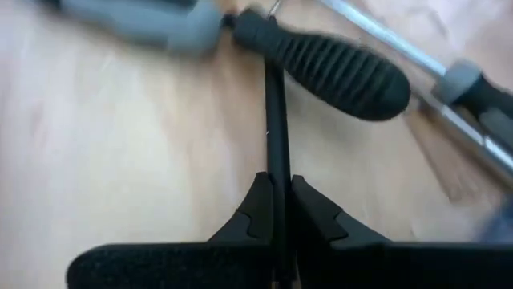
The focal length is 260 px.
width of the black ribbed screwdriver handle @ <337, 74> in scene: 1 in.
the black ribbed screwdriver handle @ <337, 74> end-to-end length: 3 in.
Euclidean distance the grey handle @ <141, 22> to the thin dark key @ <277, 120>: 3 in.
